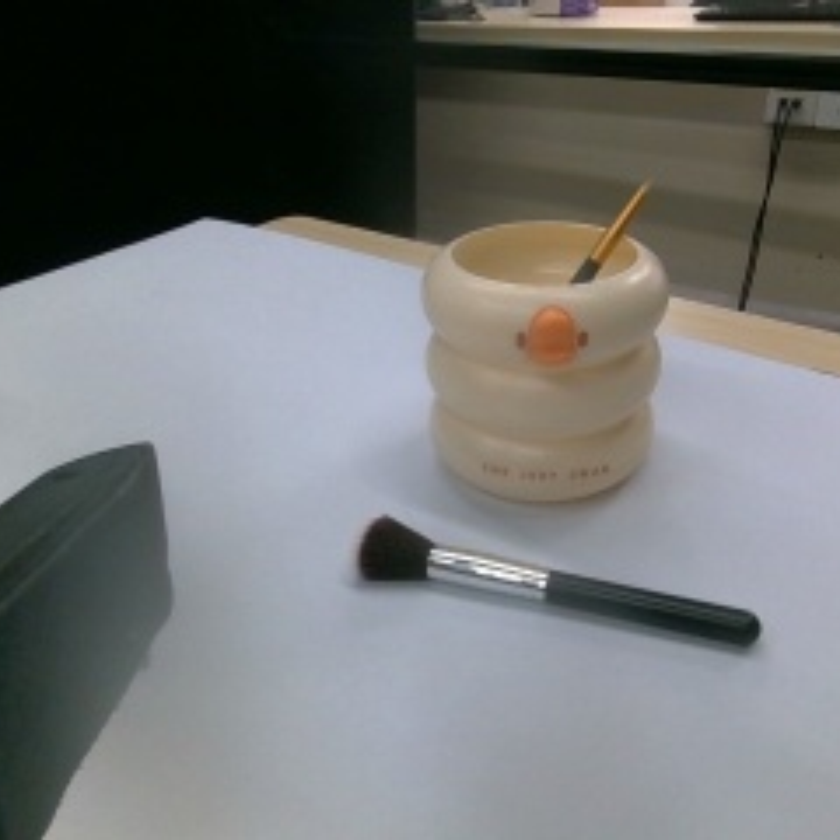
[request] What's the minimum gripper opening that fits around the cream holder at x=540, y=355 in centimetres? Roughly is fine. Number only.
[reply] 10
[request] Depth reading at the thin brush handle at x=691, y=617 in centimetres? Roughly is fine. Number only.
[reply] 26
